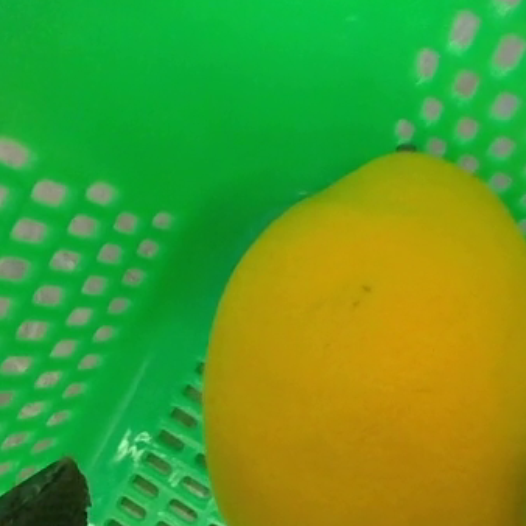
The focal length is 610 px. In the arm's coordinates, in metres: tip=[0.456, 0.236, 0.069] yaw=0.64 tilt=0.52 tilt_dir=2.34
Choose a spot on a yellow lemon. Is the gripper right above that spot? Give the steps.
Yellow lemon: pixel (371, 394)
Where the gripper would land: (327, 492)
Offset right in the image ≈ 0.006 m
Offset up in the image ≈ 0.015 m
Image right, in the arm's axes = (cos(yaw), sin(yaw)) = (cos(0.64), sin(0.64)) = (0.802, 0.597)
Image up, in the arm's axes = (-sin(yaw), cos(yaw)) = (-0.597, 0.802)
Move = offset right × image right + offset up × image up = 0.006 × (0.802, 0.597) + 0.015 × (-0.597, 0.802) = (-0.004, 0.016) m
New position = tip + move = (0.456, 0.236) + (-0.004, 0.016) = (0.452, 0.252) m
Distance to move = √((-0.004)² + 0.016²) = 0.016 m
Lined up (within 0.02 m)? 0.016 < 0.02, so yes
